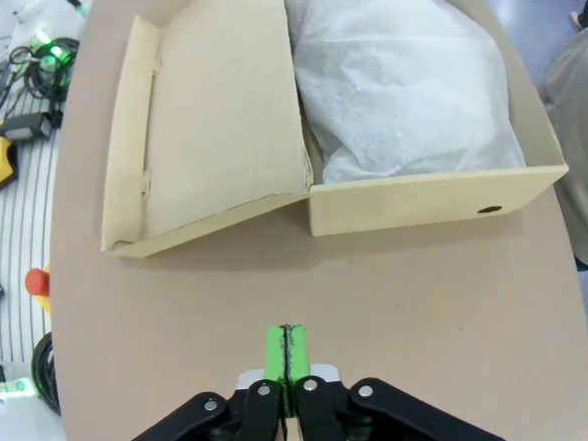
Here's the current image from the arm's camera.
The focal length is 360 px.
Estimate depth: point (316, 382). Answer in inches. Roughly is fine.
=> 4in.
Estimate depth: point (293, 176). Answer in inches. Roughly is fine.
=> 10in.
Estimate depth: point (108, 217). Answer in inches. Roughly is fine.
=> 13in.
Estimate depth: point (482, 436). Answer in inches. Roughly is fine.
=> 3in.
